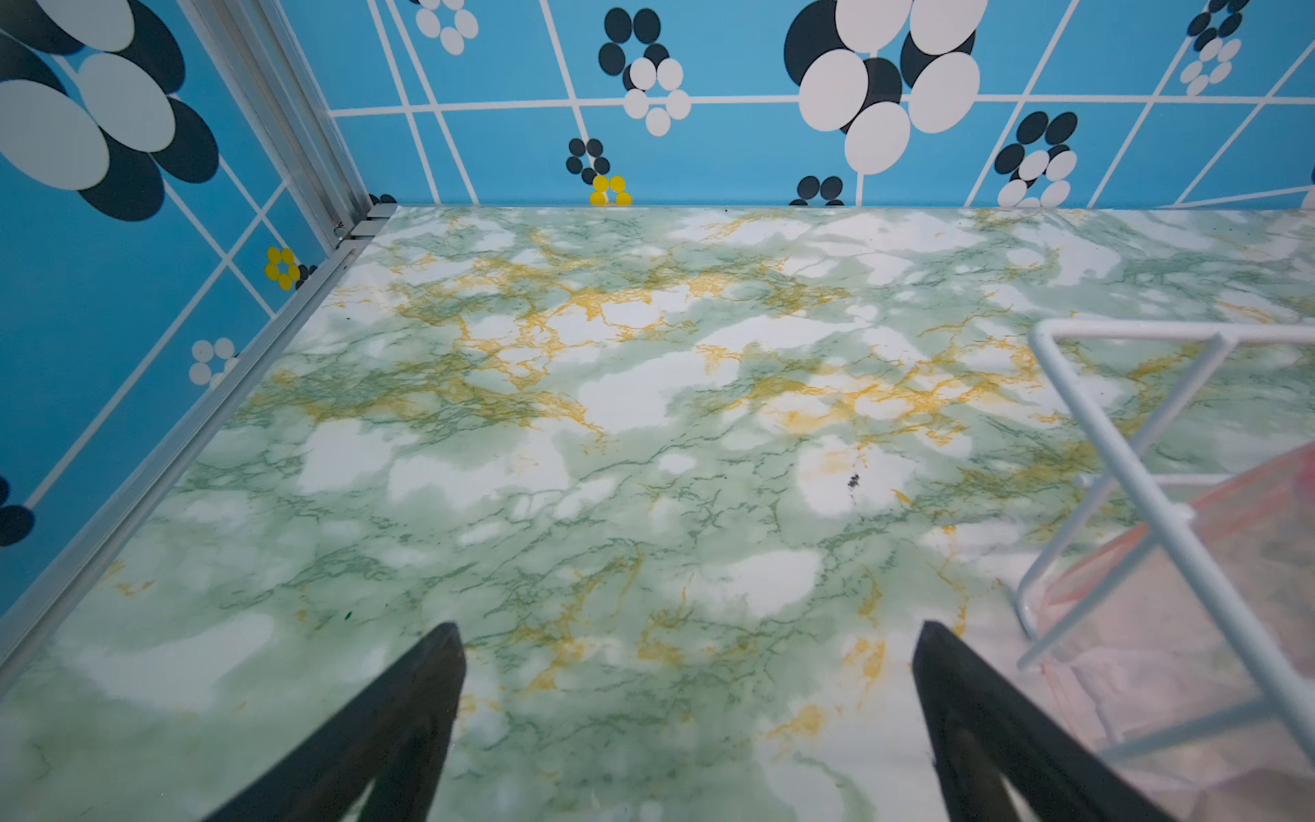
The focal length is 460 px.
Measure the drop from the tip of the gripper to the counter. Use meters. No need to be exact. 0.09 m.
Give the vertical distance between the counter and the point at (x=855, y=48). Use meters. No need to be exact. 0.10 m.
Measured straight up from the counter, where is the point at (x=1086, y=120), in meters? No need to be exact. 0.05 m.
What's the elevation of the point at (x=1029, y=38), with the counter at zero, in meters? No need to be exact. 0.10 m.
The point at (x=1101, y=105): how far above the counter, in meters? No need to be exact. 0.06 m.
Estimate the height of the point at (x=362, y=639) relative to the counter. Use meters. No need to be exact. 0.00 m.
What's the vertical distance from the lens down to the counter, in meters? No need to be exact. 0.19 m.
